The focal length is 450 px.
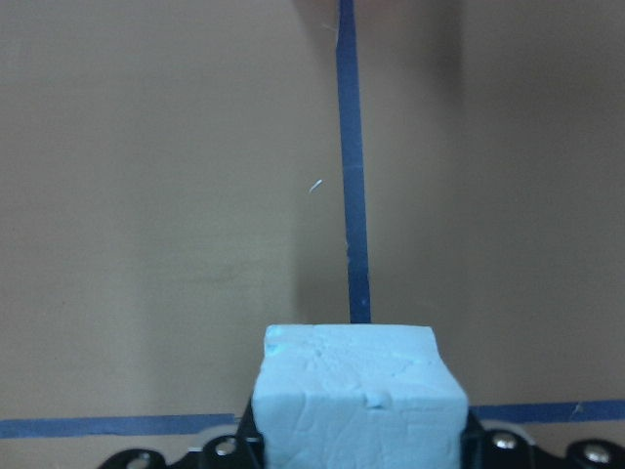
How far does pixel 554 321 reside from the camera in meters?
0.212

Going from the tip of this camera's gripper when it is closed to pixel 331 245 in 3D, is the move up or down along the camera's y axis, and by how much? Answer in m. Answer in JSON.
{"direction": "up", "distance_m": 0.053}

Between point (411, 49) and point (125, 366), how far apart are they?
204 mm

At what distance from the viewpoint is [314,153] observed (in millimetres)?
212

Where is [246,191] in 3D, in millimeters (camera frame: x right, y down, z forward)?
(-33, -21, 215)

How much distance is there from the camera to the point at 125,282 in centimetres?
22.1

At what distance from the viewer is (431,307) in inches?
8.44

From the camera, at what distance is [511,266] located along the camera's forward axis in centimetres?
21.1

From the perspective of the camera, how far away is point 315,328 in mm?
170

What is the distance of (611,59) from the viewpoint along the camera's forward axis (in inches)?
7.97

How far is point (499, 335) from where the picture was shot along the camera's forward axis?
214mm

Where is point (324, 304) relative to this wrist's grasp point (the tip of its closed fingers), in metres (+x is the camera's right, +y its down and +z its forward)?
(-0.008, -0.025, 0.057)

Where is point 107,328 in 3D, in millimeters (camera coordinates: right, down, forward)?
(-102, 45, 223)

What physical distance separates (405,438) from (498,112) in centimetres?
15.1

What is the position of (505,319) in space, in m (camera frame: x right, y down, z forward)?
(0.089, 0.039, 0.213)

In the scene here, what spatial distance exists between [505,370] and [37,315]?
22.9cm

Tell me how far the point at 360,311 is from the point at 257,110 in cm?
10.6

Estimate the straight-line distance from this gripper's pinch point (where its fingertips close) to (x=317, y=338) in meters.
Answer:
0.024

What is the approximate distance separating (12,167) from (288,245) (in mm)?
140

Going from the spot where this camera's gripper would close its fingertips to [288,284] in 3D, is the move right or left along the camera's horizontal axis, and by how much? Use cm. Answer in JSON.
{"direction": "left", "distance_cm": 2.5}

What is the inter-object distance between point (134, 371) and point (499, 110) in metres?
0.214

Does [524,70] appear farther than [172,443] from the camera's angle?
No

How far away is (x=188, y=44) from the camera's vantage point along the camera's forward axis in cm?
21.1
